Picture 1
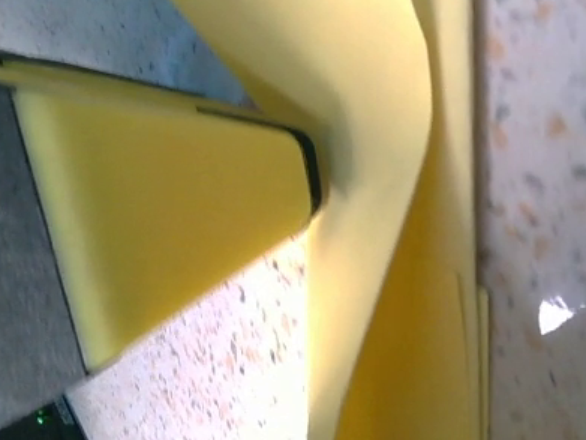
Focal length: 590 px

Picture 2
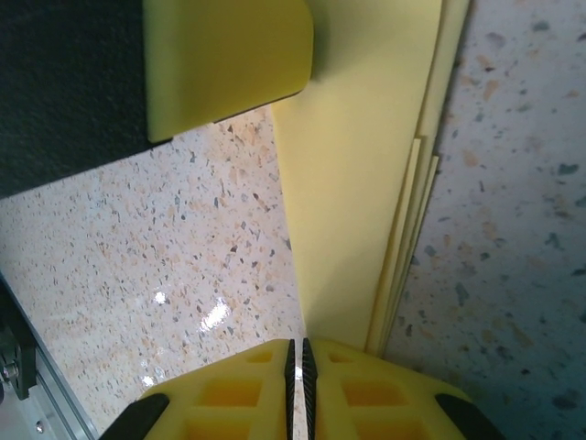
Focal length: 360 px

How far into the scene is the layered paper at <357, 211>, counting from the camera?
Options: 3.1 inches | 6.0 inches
3.1 inches
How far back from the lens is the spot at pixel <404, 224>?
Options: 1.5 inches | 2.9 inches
2.9 inches
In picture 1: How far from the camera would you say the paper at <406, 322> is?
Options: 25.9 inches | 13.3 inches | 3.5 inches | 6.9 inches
3.5 inches
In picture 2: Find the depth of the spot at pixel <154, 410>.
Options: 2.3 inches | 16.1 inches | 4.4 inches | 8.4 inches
2.3 inches
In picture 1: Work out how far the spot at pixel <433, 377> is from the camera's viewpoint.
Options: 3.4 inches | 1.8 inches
3.4 inches
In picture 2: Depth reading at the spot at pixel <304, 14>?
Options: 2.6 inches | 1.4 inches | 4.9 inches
2.6 inches
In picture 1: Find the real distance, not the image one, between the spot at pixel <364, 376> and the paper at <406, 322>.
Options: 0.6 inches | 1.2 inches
0.6 inches
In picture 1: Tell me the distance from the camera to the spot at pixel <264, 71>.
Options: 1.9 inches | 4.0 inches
4.0 inches
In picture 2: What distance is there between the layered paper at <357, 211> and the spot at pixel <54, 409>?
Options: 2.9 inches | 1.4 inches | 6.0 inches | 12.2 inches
12.2 inches
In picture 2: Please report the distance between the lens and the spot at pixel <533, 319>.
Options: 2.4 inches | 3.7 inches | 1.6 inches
2.4 inches
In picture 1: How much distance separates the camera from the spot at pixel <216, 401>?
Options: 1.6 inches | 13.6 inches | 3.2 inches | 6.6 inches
6.6 inches
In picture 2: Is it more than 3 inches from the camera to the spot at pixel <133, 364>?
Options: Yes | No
Yes
